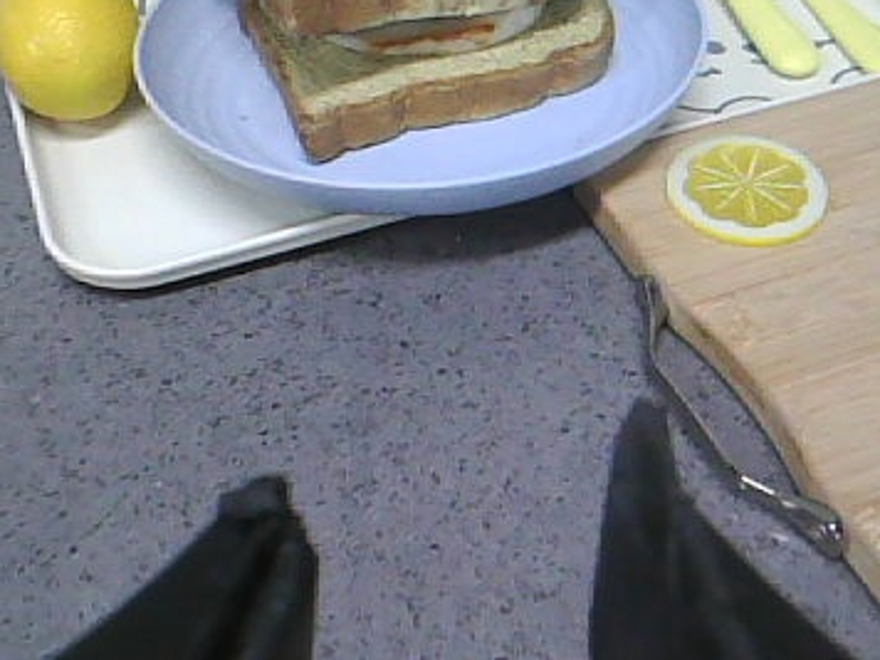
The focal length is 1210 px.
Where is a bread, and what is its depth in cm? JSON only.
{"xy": [352, 100], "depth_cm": 45.3}
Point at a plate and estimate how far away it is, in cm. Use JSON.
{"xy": [208, 85], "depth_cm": 49.3}
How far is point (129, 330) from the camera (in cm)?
41.7
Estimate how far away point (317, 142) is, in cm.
44.5
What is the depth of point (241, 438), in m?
0.38
